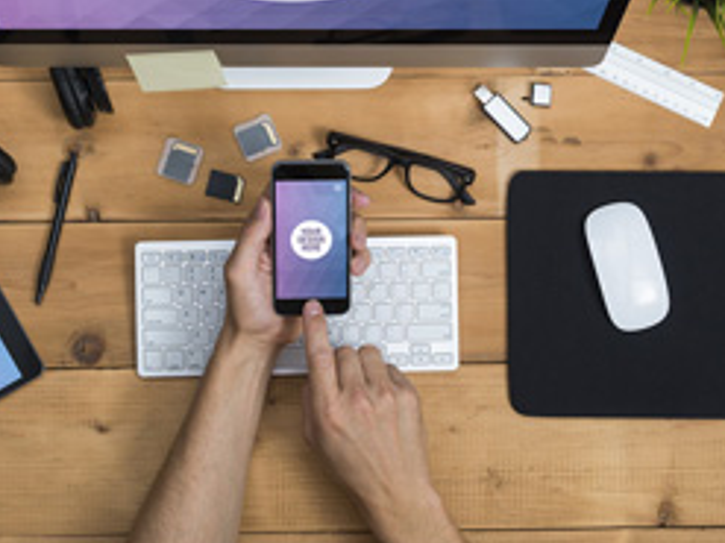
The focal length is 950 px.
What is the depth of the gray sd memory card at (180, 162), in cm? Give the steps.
Edges: (187, 142), (174, 182)
True size across the line of sight ≈ 5.0 cm
Apparent size = sqrt((187 - 174)^2 + (182 - 142)^2) = 42 px
Distance from the camera = focal length * true size / apparent size = 950 * 5.0 / 42 = 113.1 cm
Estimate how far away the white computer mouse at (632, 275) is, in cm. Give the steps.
Edges: (609, 203), (647, 330)
True size across the line of sight ≈ 15.6 cm
Apparent size = sqrt((647 - 609)^2 + (330 - 203)^2) = 133 px
Distance from the camera = focal length * true size / apparent size = 950 * 15.6 / 133 = 111.4 cm
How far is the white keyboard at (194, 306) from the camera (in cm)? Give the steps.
Edges: (134, 312), (459, 306)
True size across the line of sight ≈ 38.2 cm
Apparent size = sqrt((459 - 134)^2 + (312 - 306)^2) = 325 px
Distance from the camera = focal length * true size / apparent size = 950 * 38.2 / 325 = 111.7 cm
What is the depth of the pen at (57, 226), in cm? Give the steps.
Edges: (73, 148), (36, 304)
True size across the line of sight ≈ 18.9 cm
Apparent size = sqrt((73 - 36)^2 + (304 - 148)^2) = 160 px
Distance from the camera = focal length * true size / apparent size = 950 * 18.9 / 160 = 112.2 cm
